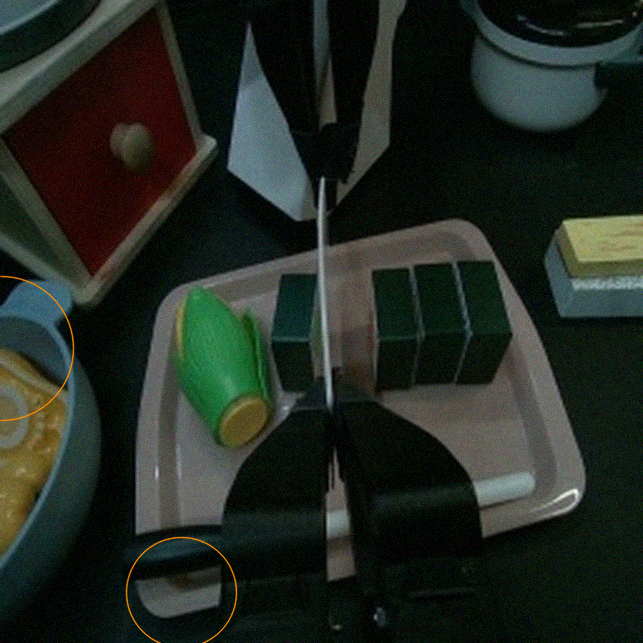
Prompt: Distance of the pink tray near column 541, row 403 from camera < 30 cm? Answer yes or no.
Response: Yes

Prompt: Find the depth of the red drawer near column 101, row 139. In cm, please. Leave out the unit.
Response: 25.9

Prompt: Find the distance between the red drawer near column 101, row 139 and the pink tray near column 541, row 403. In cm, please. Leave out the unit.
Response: 29.4

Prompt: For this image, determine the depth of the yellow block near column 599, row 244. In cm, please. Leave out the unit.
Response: 22.2

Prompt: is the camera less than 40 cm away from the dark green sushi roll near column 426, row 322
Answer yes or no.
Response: Yes

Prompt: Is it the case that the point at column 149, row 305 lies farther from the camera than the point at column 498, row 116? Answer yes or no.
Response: No

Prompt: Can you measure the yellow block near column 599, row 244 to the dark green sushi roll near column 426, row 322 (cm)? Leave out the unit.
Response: 11.3

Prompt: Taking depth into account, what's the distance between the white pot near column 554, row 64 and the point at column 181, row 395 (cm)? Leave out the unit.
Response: 31.0

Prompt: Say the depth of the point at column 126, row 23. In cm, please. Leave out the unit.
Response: 24.7

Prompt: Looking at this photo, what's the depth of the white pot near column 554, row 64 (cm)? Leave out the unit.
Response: 28.2

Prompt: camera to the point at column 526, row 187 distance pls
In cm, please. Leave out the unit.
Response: 29.7

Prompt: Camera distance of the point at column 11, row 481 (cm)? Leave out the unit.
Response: 19.0

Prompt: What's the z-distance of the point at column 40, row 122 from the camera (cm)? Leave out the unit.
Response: 22.5

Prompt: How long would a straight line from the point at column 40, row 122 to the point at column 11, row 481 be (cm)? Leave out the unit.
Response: 15.0

